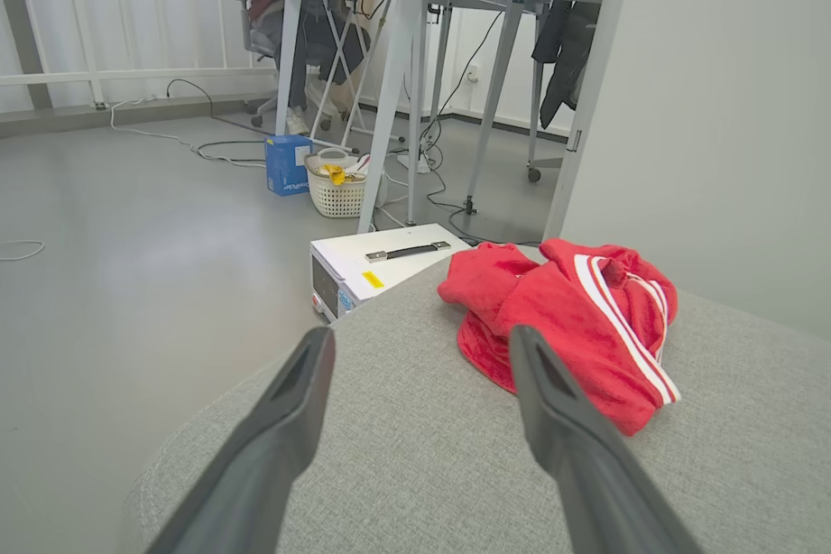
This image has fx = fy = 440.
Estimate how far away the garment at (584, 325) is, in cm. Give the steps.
Physical size ≈ 15.7 cm
Endpoints: (449, 273), (660, 354)
Apparent size = sqrt((660 - 449)^2 + (354 - 273)^2) = 226 px
Distance from the camera = focal length * physical size / apparent size = 440 * 15.7 / 226 = 30.6 cm
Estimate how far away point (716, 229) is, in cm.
58.6
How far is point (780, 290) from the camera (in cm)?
56.1
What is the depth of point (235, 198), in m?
1.504
